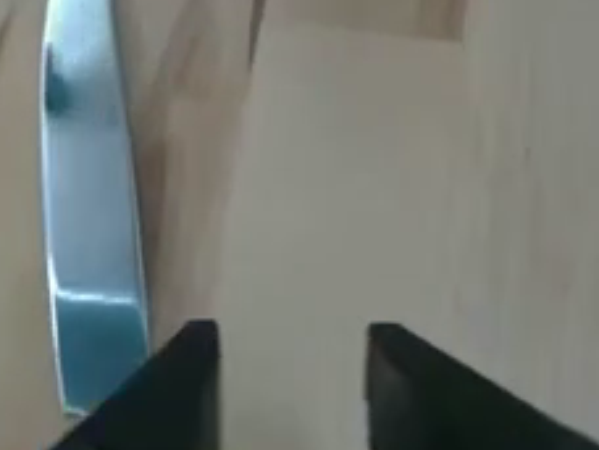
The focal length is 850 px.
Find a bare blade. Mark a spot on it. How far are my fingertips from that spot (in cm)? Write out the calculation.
Where the fingertips would meet: pixel (296, 357), depth: about 11.0 cm
Bare blade: pixel (90, 209), depth: about 17.3 cm
Ahead = object depth - fingertip depth = 17.3 - 11.0 = 6.3 cm
Right of the fingertips: about -3.6 cm
Down from the fingertips: about -1.9 cm
Total distance = sqrt(ahead^2 + right^2 + down^2) = sqrt(6.3^2 + (-3.6)^2 + (-1.9)^2) = 7.5 cm
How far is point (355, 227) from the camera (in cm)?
17.0
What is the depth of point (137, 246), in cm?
16.9
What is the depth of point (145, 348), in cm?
16.4
